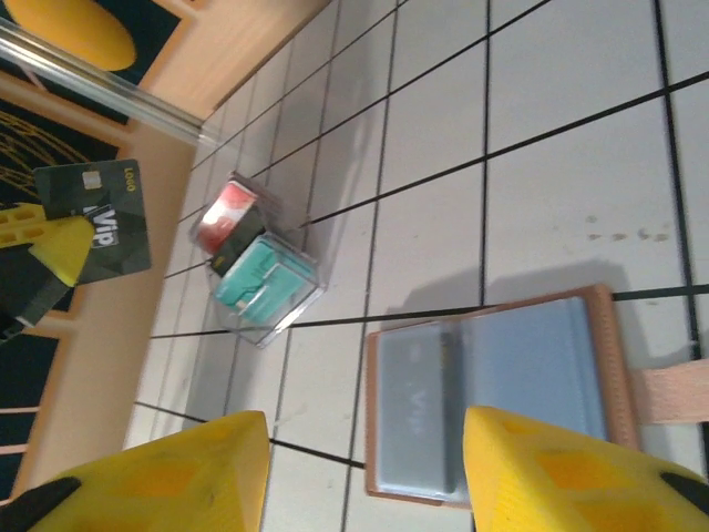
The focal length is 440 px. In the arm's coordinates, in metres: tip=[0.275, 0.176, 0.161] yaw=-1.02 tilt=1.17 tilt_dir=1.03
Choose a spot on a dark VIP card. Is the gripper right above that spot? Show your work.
Dark VIP card: at (103, 216)
Spot straight below the gripper: (626, 464)
Gap right in the image ≈ -0.195 m
Gap up in the image ≈ 0.145 m
Image right, in the arm's axes = (cos(yaw), sin(yaw)) = (cos(-1.02), sin(-1.02)) = (0.523, -0.852)
Image up, in the arm's axes = (-sin(yaw), cos(yaw)) = (0.852, 0.523)
Move = gap right × image right + gap up × image up = -0.195 × (0.523, -0.852) + 0.145 × (0.852, 0.523) = (0.022, 0.242) m
New position = tip + move = (0.275, 0.176) + (0.022, 0.242) = (0.297, 0.418) m
Length of the move = √(0.022² + 0.242²) = 0.243 m
Lined up (within 0.02 m)? 0.243 ≥ 0.02, so no
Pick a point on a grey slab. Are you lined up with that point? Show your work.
Grey slab: at (415, 405)
Spot straight below the gripper: (626, 464)
Gap right in the image ≈ -0.102 m
Gap up in the image ≈ 0.039 m
Image right, in the arm's axes = (cos(yaw), sin(yaw)) = (cos(-1.02), sin(-1.02)) = (0.523, -0.852)
Image up, in the arm's axes = (-sin(yaw), cos(yaw)) = (0.852, 0.523)
Move = gap right × image right + gap up × image up = -0.102 × (0.523, -0.852) + 0.039 × (0.852, 0.523) = (-0.020, 0.107) m
New position = tip + move = (0.275, 0.176) + (-0.020, 0.107) = (0.255, 0.283) m
Length of the move = √((-0.020)² + 0.107²) = 0.109 m
Lined up (within 0.02 m)? 0.109 ≥ 0.02, so no
